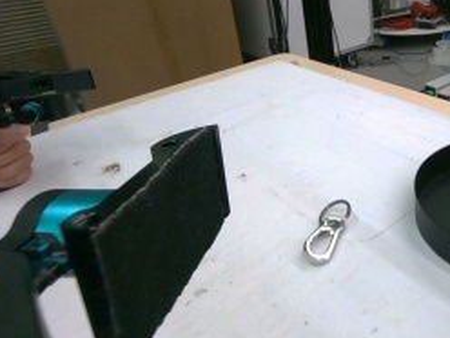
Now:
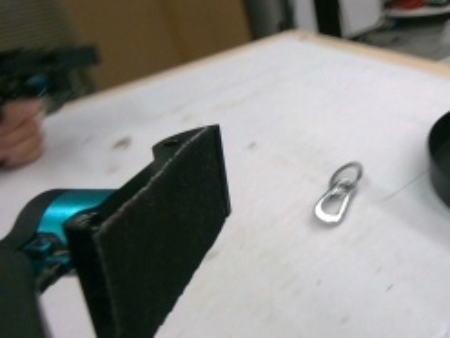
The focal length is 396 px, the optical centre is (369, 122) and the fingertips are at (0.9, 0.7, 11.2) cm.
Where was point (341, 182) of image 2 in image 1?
[331, 219]
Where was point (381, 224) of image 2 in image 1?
[368, 264]
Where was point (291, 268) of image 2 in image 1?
[279, 306]
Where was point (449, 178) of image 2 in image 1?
[433, 220]
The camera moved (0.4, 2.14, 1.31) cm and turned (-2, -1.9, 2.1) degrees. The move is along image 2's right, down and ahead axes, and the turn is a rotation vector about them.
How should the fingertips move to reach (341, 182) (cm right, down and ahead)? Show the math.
Match in image 1: (331, 219)
Lens distortion: small
Without the rotation = (331, 219) rotated by (2, 1.9, -2.1) degrees = (348, 205)
Parallax in y = 205 - 182 = 23 px
Pixels from centre = 205 - 122 = 83 px
Depth = (focal length × move down - pixels from centre × move ahead) / parallax = (396 × 2.14 - 83 × 1.31) / 23 = (847.44 - 108.73) / 23 = 738.71 / 23 = 32.1 cm
Right of the camera = (x - centre x) × depth / focal length = (341 - 369) × 32.1 / 396 = -2.3 cm
Down from the camera = (y - centre y) × depth / focal length = (182 - 122) × 32.1 / 396 = 4.9 cm
Offset = (right, down, depth) - fingertips = (-2.3, 4.9, 32.1) - (0.9, 0.7, 11.2) = (-3.2, 4.2, 20.9) cm
Between the fingers? no
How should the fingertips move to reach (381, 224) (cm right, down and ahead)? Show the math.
Match in image 1: (368, 264)
Lens distortion: small
Without the rotation = (368, 264) rotated by (2, 1.9, -2.1) degrees = (386, 248)
Parallax in y = 248 - 224 = 24 px
Pixels from centre = 248 - 122 = 126 px
Depth = (focal length × move down - pixels from centre × move ahead) / parallax = (396 × 2.14 - 126 × 1.31) / 24 = (847.44 - 165.06) / 24 = 682.38 / 24 = 28.4 cm
Right of the camera = (x - centre x) × depth / focal length = (381 - 369) × 28.4 / 396 = 0.9 cm
Down from the camera = (y - centre y) × depth / focal length = (224 - 122) × 28.4 / 396 = 7.3 cm
Offset = (right, down, depth) - fingertips = (0.9, 7.3, 28.4) - (0.9, 0.7, 11.2) = (0.0, 6.6, 17.2) cm
Between the fingers? no
